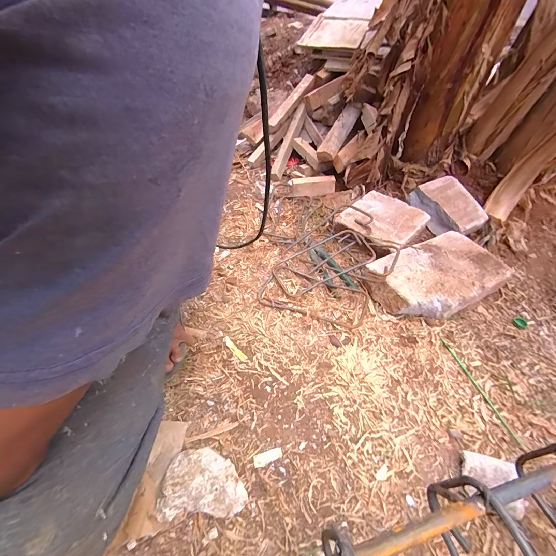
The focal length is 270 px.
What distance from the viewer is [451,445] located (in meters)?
0.474

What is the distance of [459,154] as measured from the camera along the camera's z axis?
3.117 ft

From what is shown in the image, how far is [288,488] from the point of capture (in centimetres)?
40.0

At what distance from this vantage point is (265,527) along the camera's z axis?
36.5 centimetres

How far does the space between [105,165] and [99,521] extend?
10.21 inches

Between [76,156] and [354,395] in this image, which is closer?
[76,156]

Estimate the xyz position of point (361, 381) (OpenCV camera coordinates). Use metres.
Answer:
(0.163, 0.202, 0.536)

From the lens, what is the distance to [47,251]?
0.095m

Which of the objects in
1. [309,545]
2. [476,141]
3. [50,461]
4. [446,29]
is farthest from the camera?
[476,141]

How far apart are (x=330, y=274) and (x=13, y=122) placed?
2.345ft

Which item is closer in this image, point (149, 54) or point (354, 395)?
point (149, 54)

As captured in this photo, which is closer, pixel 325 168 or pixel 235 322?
pixel 235 322

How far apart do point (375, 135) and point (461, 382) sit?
704 mm

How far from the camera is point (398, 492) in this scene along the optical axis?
1.376ft

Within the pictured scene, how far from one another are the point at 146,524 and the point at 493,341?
75.6 cm

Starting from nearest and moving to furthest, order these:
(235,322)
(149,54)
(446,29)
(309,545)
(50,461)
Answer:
(149,54) → (50,461) → (309,545) → (235,322) → (446,29)

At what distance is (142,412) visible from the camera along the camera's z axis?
0.256 meters

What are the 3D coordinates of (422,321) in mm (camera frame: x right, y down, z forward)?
(345, 103, 657)

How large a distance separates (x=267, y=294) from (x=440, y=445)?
44.0 cm

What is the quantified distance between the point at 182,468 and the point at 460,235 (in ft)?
2.807

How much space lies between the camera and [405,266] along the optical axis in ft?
2.276

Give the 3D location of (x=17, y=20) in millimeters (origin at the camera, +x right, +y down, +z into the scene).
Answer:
(-60, -60, 64)

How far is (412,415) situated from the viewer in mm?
505
